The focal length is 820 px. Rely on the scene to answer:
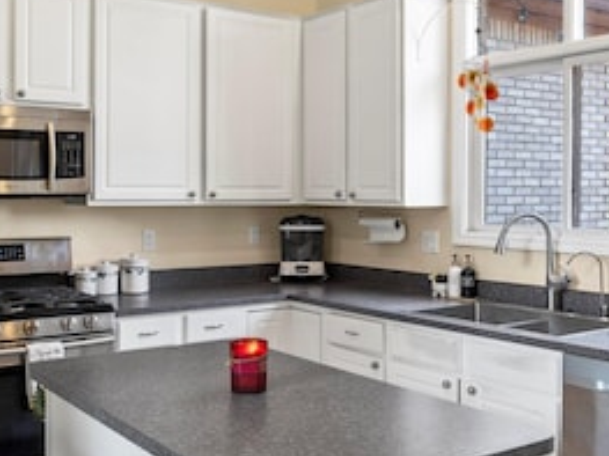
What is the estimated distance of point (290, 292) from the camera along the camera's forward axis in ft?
14.2

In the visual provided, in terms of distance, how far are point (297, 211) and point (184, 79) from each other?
4.07 feet

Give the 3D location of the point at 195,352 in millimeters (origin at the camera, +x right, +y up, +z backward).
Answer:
(-337, -383, -2546)

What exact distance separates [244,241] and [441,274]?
126 cm

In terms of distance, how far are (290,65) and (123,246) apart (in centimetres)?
137

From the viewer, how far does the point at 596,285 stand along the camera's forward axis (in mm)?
3535

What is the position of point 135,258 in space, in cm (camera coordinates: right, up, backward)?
(-91, -16, -440)

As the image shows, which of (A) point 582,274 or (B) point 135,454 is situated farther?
(A) point 582,274

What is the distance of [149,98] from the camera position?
411 cm

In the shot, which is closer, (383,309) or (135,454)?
(135,454)

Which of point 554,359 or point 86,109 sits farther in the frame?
point 86,109

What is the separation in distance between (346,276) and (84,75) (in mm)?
1909

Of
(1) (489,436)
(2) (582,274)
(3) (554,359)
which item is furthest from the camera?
(2) (582,274)

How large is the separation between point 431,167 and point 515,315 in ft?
2.86

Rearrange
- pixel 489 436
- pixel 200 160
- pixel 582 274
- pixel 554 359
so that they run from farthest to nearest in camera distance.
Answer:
1. pixel 200 160
2. pixel 582 274
3. pixel 554 359
4. pixel 489 436

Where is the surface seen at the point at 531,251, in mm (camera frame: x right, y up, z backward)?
(1045, -101, -3804)

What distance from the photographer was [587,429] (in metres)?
2.86

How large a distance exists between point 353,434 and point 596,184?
2.28 m

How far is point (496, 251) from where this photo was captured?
383 centimetres

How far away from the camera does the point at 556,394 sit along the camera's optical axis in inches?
117

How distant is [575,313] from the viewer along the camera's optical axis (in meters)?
3.58

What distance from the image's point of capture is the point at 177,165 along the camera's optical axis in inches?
166

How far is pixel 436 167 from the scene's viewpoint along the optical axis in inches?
163
